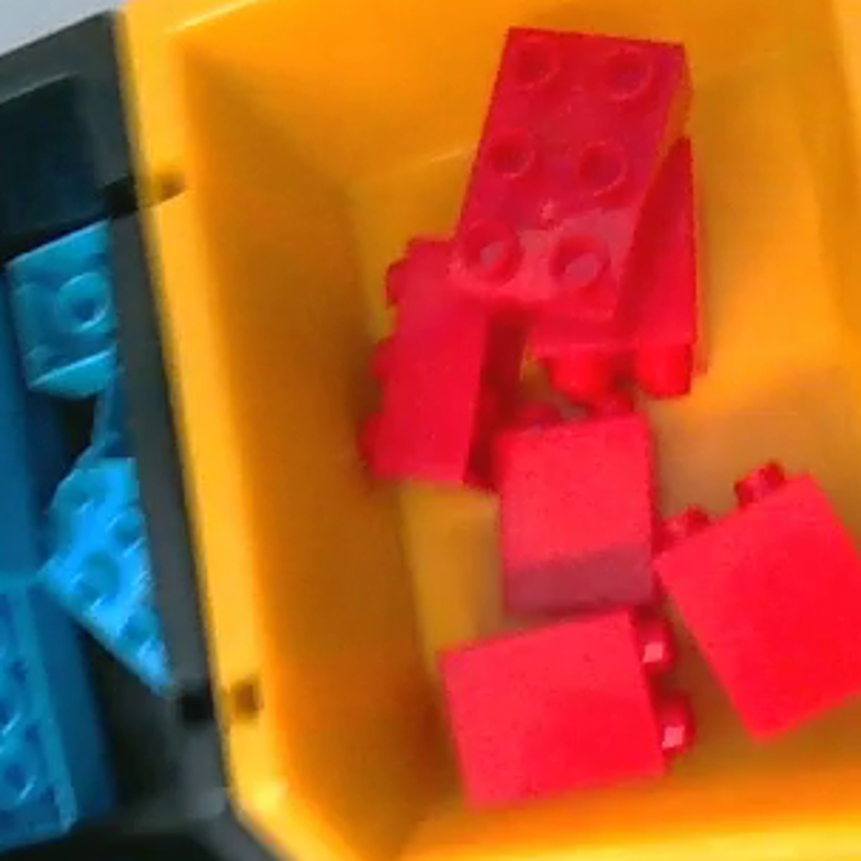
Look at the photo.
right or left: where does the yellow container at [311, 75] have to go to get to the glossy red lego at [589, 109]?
right
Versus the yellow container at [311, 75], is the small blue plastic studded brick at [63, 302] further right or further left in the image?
left
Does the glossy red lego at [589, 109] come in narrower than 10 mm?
no
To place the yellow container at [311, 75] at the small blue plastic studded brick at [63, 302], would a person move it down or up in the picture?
down
